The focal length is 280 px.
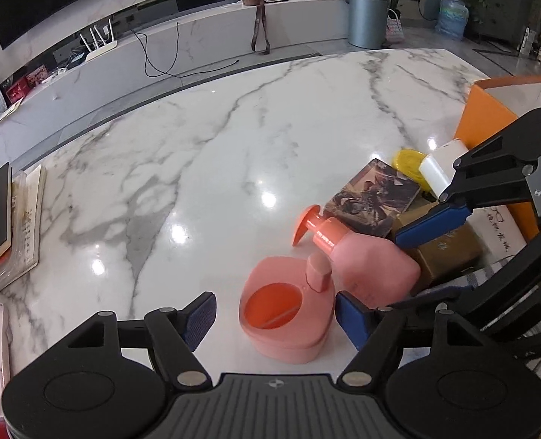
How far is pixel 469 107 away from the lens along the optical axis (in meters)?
0.211

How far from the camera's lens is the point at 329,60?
1.539ft

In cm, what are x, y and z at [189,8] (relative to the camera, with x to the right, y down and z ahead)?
(-50.5, -131.7, 133.1)

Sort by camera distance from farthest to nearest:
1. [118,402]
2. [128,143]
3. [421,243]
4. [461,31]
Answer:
[461,31] → [128,143] → [421,243] → [118,402]

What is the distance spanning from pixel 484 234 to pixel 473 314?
131 mm

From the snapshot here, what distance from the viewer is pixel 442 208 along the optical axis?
14.6 cm

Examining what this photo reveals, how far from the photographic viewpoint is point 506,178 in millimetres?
107

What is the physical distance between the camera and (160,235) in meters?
0.265

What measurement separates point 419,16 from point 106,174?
9.252 feet

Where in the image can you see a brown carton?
(447,250)

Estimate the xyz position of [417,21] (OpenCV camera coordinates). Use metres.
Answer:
(1.314, -1.822, 1.817)

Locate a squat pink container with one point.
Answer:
[285,340]

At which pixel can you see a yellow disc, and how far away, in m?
(405, 159), 0.267 m

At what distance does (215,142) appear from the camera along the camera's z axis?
34.1cm

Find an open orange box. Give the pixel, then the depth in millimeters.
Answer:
(489, 106), 187 millimeters

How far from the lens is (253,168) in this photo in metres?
0.306

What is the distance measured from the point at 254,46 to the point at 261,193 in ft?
5.087

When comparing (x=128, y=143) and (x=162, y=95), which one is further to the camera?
(x=162, y=95)

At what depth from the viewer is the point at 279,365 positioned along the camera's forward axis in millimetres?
187

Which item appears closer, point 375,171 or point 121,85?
point 375,171

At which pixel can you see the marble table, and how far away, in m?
(198, 159), 0.325 m

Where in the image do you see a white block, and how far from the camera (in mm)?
[440, 166], 207 mm

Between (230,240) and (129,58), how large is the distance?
150.4 centimetres
